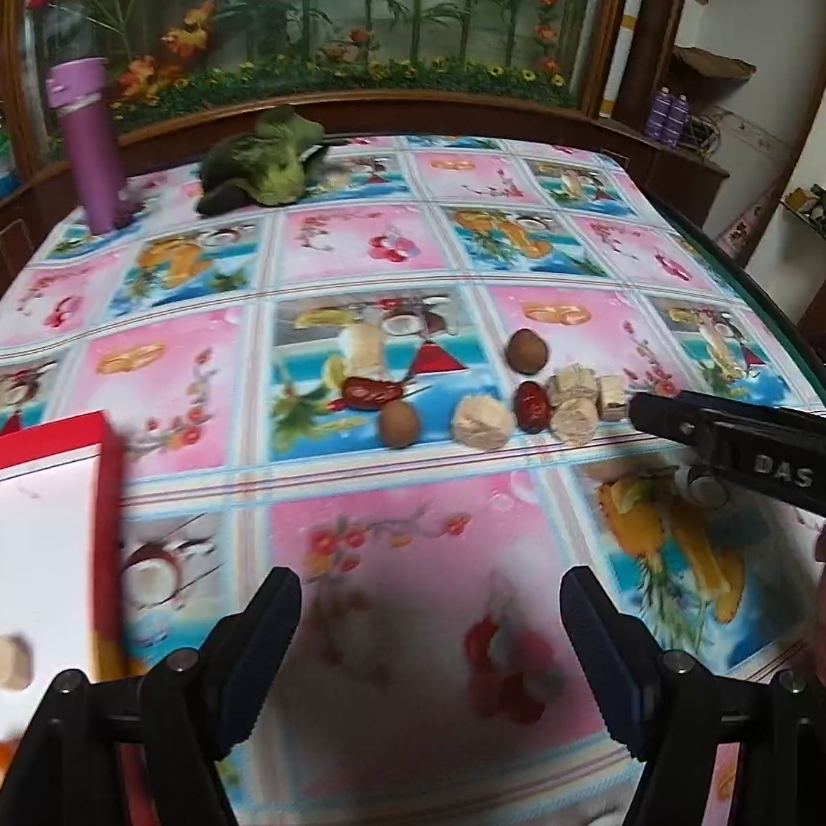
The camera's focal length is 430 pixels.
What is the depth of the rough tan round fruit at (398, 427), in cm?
18.4
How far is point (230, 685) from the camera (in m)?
0.068
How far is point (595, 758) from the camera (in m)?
0.126
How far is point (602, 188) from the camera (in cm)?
43.8
